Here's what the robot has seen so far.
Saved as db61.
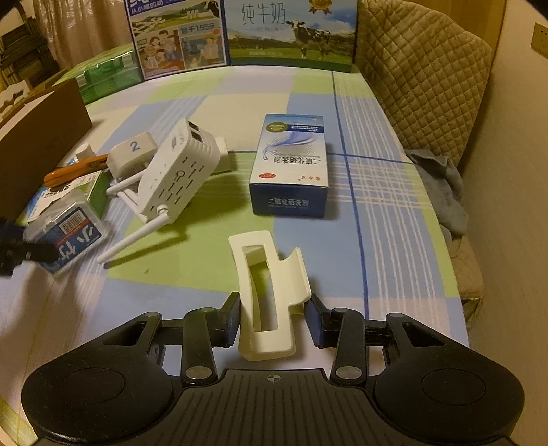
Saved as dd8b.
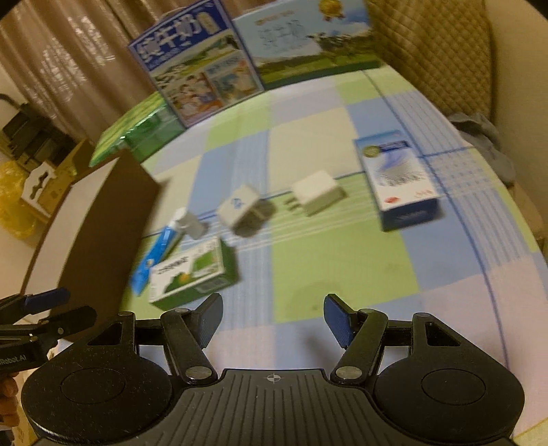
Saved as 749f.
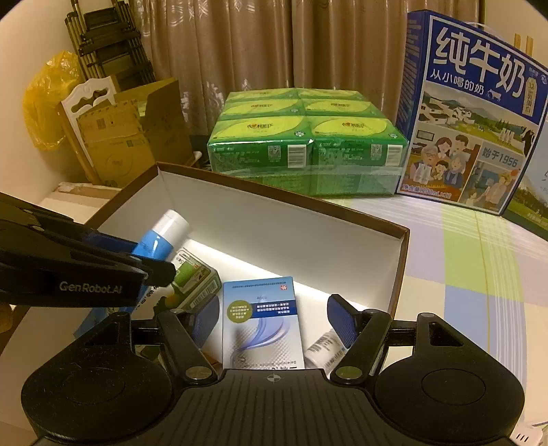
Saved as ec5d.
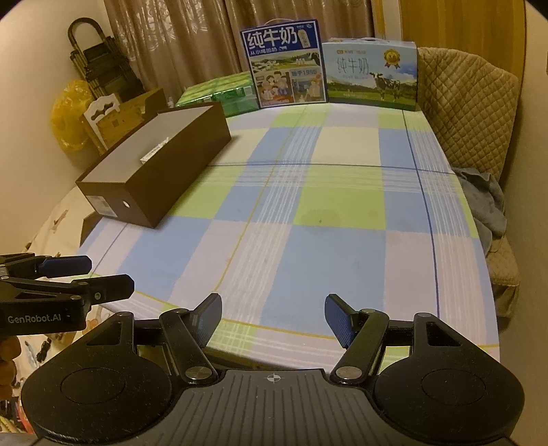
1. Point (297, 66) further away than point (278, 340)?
yes
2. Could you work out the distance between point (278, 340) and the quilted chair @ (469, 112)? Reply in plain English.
Around 90.1 centimetres, point to point.
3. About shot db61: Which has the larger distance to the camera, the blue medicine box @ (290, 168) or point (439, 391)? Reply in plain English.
The farther one is the blue medicine box @ (290, 168).
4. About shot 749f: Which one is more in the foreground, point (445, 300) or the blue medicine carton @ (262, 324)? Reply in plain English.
The blue medicine carton @ (262, 324) sits closer.
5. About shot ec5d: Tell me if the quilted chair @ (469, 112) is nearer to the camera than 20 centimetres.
no
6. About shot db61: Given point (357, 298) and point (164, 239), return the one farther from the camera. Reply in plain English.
Point (164, 239) is farther.
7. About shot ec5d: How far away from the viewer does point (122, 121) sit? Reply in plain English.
Estimated at 117.6 centimetres.
